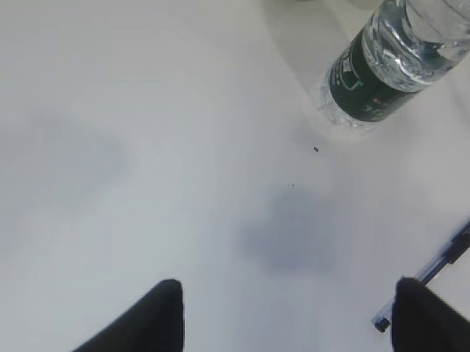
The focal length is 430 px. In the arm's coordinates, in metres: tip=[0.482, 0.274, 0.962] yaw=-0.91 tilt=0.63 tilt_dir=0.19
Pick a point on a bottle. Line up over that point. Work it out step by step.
Bottle: pixel (412, 41)
Going straight down, the gripper lands at: (198, 288)
Offset right in the picture ≈ 0.098 m
Offset up in the picture ≈ 0.141 m
Picture right, in the arm's axes = (cos(yaw), sin(yaw)) = (cos(-0.91), sin(-0.91)) = (0.614, -0.790)
Picture up, in the arm's axes = (-sin(yaw), cos(yaw)) = (0.790, 0.614)
Move = offset right · picture right + offset up · picture up = 0.098 · (0.614, -0.790) + 0.141 · (0.790, 0.614) = (0.172, 0.009) m
New position = tip + move = (0.482, 0.274) + (0.172, 0.009) = (0.654, 0.283) m
Length of the move = √(0.172² + 0.009²) = 0.172 m
Lined up before the move (within 0.02 m)? 0.172 ≥ 0.02, so no
